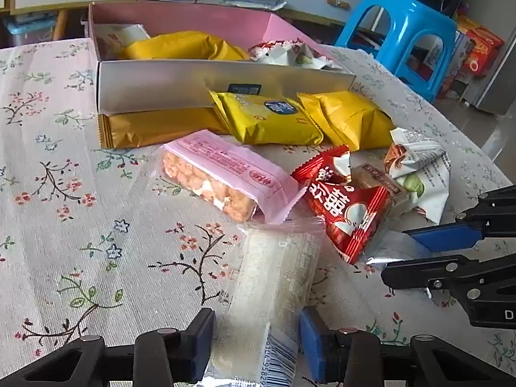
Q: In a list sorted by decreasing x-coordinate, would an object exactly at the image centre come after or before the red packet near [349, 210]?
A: After.
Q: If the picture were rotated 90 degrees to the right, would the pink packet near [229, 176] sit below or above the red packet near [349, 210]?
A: Above.
